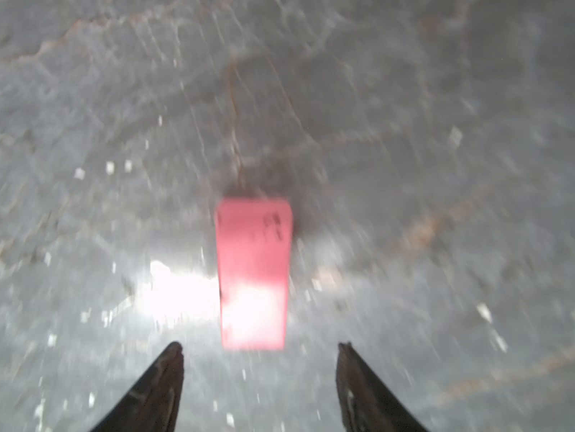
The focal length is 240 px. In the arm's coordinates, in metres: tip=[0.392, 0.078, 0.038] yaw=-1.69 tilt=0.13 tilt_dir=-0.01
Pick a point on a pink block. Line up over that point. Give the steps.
Pink block: pixel (253, 222)
Going straight down, the gripper lands at: (265, 332)
Gap right in the picture ≈ -0.006 m
Gap up in the picture ≈ 0.048 m
Picture right, in the arm's axes = (cos(yaw), sin(yaw)) = (cos(-1.69), sin(-1.69)) = (-0.119, -0.993)
Picture up, in the arm's axes = (-sin(yaw), cos(yaw)) = (0.993, -0.119)
Move = gap right * picture right + gap up * picture up = -0.006 * (-0.119, -0.993) + 0.048 * (0.993, -0.119) = (0.048, 0.000) m
Target = tip + move = (0.392, 0.078) + (0.048, 0.000) = (0.440, 0.078) m
Length of the move = sqrt(0.048^2 + 0.000^2) = 0.048 m
Lined up before moving (within 0.02 m)? 0.048 >= 0.02, so no
